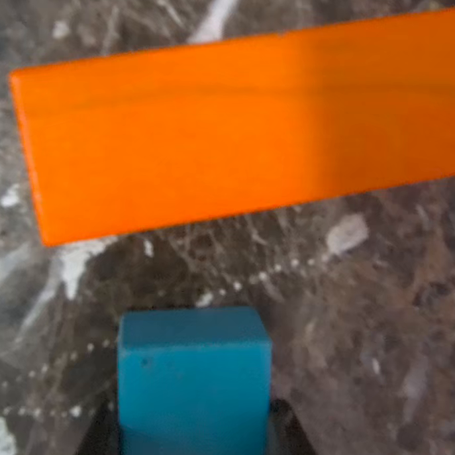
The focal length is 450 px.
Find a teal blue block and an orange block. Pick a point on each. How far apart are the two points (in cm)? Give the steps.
Teal blue block: at (193, 358), depth ≈ 8.0 cm
Orange block: at (180, 134), depth ≈ 7.5 cm
Gap in the image plane ≈ 3.7 cm
Depth gap = 8.0 - 7.5 = 0.5 cm
Distance = √(gap in the image plane² + depth gap²) = √(3.7² + 0.5²) = 3.7 cm
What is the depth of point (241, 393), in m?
0.082
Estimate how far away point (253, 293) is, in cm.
9.8
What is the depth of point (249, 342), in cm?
8.2
